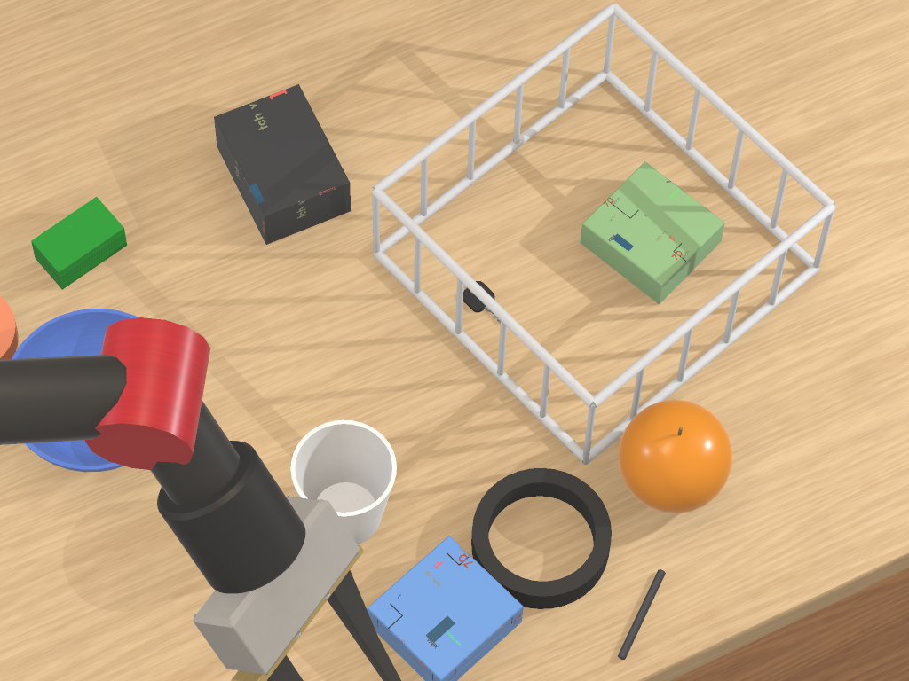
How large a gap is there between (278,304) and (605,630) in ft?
1.146

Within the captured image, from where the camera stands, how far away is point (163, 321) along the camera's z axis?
1.813m

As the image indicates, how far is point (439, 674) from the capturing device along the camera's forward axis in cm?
207.5

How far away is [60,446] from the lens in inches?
85.55

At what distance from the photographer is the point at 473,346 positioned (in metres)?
2.215

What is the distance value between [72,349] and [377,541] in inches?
10.49

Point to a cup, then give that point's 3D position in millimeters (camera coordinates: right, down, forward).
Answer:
(346, 473), at (-77, 95, 2158)

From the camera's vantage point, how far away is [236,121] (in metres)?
2.256

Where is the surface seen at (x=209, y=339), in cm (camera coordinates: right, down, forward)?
(-18.1, -0.1, 222.3)

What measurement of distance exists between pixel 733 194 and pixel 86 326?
496mm

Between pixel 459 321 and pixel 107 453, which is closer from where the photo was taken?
pixel 107 453

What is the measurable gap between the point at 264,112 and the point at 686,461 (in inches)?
16.76

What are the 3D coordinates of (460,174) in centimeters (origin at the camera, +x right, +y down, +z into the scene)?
(0.4, -12.6, 229.0)

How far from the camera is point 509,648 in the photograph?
211.7cm

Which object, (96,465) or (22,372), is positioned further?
(96,465)

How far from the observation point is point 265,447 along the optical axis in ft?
7.166

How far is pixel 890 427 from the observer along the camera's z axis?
2200 mm

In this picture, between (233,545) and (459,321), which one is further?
(459,321)
